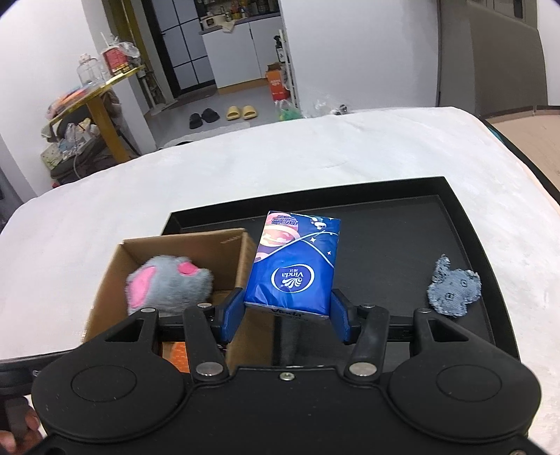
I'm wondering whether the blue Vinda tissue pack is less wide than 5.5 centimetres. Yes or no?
Yes.
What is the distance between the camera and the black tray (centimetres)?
31.2 centimetres.
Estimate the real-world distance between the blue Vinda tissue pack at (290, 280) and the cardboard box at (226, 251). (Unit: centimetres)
12.0 centimetres.
